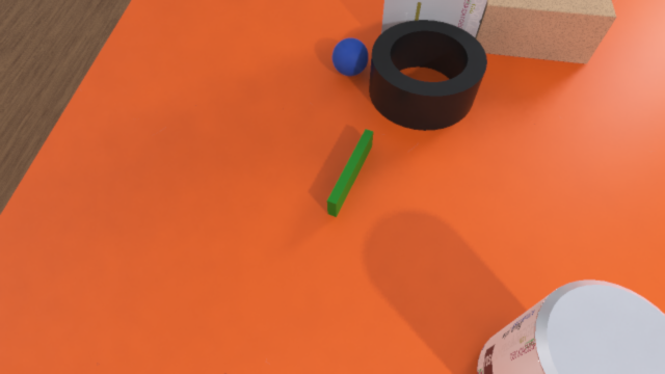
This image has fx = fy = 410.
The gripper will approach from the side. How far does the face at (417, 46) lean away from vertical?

0 deg

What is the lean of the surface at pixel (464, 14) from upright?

0 deg

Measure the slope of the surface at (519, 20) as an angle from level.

90 deg

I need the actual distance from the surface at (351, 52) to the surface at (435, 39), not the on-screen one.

9.0cm

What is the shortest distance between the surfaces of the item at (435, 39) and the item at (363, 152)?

3.9cm

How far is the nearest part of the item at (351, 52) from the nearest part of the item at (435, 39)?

0.7cm

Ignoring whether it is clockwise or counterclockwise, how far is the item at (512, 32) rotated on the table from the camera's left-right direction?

11 deg

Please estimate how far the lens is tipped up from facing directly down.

33 deg

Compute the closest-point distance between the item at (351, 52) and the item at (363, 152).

8.6cm

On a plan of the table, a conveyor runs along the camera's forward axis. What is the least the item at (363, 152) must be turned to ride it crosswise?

66 deg

